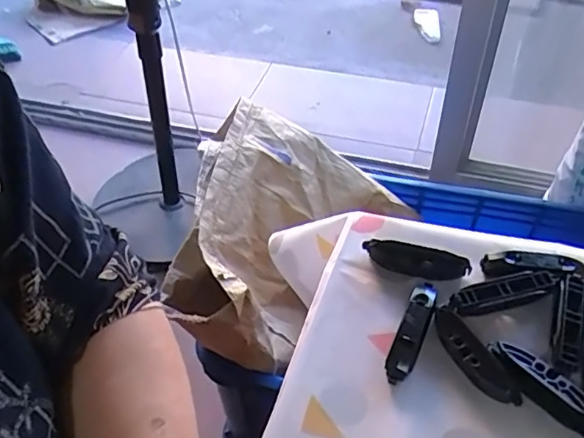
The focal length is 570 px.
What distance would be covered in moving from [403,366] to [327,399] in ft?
0.182

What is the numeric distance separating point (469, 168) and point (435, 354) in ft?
3.092

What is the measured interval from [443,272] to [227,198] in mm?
364

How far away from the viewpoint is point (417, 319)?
1.287ft

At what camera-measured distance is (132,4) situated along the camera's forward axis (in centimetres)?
95.5

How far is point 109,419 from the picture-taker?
285mm

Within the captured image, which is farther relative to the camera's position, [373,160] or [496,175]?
[373,160]

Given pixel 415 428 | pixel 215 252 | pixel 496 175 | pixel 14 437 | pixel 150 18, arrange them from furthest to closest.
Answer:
1. pixel 496 175
2. pixel 150 18
3. pixel 215 252
4. pixel 415 428
5. pixel 14 437

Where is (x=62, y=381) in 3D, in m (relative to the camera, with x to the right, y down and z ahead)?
(-0.119, 0.084, 0.293)

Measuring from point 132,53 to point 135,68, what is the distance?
5.5cm

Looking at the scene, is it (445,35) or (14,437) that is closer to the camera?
(14,437)

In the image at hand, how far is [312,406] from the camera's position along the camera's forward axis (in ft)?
1.230

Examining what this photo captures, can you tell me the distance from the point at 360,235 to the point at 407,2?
1646 millimetres

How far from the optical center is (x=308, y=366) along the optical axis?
39.4 cm

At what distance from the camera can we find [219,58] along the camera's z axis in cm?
172.3

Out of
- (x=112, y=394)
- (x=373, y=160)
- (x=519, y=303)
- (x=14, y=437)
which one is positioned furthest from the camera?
(x=373, y=160)

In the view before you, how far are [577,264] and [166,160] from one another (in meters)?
0.932

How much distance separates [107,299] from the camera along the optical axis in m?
0.309

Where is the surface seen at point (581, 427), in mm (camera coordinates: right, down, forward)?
(178, 128, 349)

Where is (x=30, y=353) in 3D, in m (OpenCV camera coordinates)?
(-0.127, 0.065, 0.275)

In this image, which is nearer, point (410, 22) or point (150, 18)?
point (150, 18)

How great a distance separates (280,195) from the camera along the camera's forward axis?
2.613 ft

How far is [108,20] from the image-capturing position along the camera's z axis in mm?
1849
